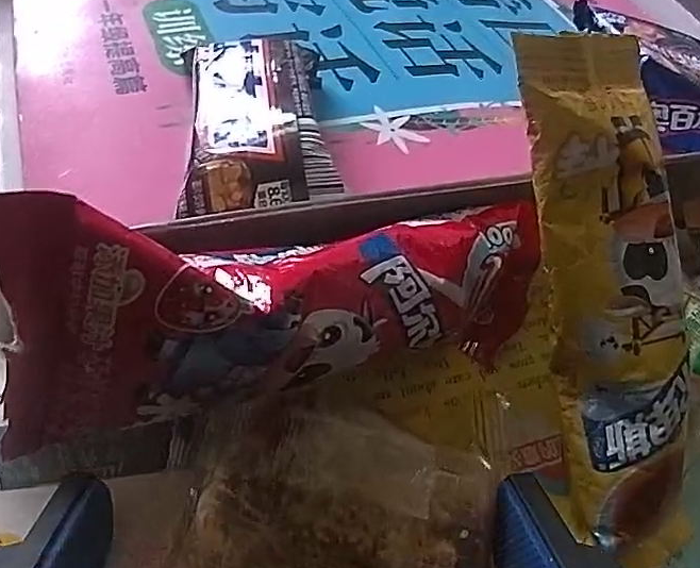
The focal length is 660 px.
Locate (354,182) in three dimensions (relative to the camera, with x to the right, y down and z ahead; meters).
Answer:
(0.001, -0.027, 0.171)

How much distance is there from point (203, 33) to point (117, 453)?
0.469 feet

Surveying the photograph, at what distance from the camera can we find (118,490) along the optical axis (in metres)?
0.12

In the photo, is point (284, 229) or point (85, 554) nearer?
point (85, 554)

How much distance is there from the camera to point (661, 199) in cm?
11.5

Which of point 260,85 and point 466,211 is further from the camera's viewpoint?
point 260,85

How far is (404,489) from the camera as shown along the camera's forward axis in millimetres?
104

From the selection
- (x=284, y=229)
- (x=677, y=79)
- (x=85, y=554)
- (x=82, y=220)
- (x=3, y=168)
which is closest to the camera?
(x=82, y=220)

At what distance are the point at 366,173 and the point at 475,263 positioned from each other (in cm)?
5.8

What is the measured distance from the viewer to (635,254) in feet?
0.37

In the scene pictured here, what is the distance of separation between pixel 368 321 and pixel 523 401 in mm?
63

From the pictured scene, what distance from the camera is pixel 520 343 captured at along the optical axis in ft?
0.52

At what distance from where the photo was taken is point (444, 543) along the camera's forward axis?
0.335ft

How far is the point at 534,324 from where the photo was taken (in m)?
0.16

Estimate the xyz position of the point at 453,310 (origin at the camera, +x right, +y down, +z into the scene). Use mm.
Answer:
(19, 5, 118)

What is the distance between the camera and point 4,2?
0.20 metres

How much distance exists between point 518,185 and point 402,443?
0.06 m

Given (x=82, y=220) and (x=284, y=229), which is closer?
(x=82, y=220)

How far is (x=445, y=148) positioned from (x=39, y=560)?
0.15 metres

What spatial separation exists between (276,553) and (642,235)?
0.282 feet

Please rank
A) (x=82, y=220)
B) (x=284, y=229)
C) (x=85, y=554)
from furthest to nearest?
1. (x=284, y=229)
2. (x=85, y=554)
3. (x=82, y=220)

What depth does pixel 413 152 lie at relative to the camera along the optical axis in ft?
0.60

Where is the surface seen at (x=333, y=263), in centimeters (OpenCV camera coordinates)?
(-0.3, -0.3, 10.1)
